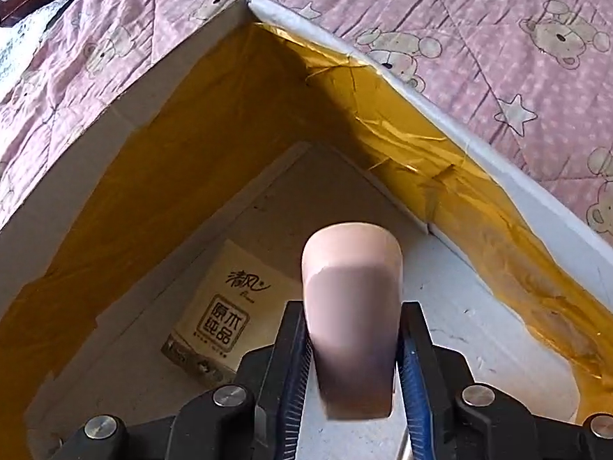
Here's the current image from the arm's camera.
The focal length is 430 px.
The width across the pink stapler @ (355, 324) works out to 23 mm.
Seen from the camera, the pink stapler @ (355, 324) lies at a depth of 99 mm.
